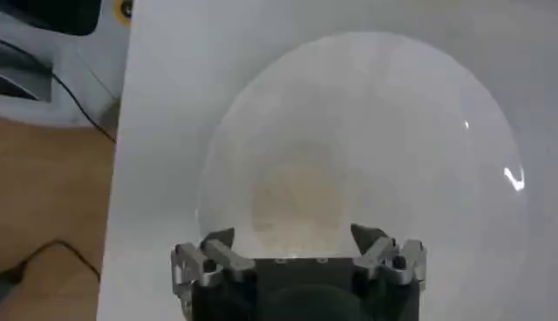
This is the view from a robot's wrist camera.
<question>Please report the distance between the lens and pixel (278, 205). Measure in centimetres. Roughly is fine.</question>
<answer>25 cm.</answer>
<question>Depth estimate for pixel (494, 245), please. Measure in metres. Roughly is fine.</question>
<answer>0.28 m.</answer>
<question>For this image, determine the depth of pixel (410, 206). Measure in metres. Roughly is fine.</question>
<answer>0.27 m.</answer>
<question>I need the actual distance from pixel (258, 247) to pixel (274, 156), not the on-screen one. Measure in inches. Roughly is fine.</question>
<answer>3 in.</answer>
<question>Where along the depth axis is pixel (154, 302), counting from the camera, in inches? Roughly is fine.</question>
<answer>9 in.</answer>
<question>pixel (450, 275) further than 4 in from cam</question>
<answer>Yes.</answer>
